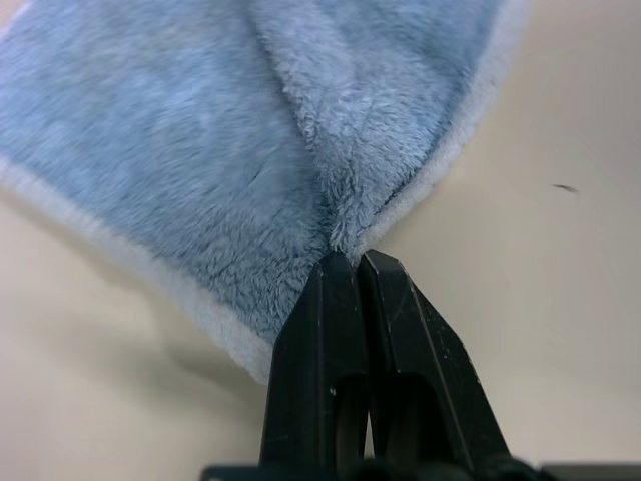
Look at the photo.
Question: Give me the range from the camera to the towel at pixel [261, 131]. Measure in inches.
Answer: 4.2

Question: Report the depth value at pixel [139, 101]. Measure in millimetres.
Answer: 115

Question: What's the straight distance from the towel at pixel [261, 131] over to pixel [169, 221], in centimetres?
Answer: 3.4

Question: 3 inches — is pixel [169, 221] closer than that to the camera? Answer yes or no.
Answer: No.

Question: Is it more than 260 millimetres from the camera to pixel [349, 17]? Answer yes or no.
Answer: No.

